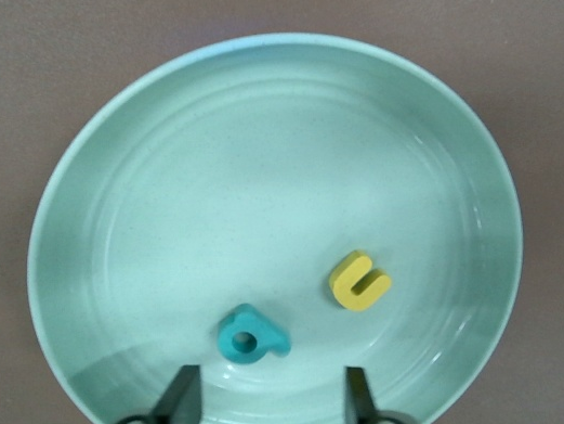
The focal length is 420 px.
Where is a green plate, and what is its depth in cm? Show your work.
Location: (105, 191)
Edges: (51, 369), (495, 144)
Span in the image = √((495 − 51)² + (369 − 144)²) = 498 px
Physical span ≈ 19.2 cm
Distance from the camera = focal length × physical span / span in the image = 420 × 19.2 / 498 = 16.2 cm
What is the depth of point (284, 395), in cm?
21.1
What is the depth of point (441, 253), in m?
0.19
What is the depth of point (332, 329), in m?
0.20
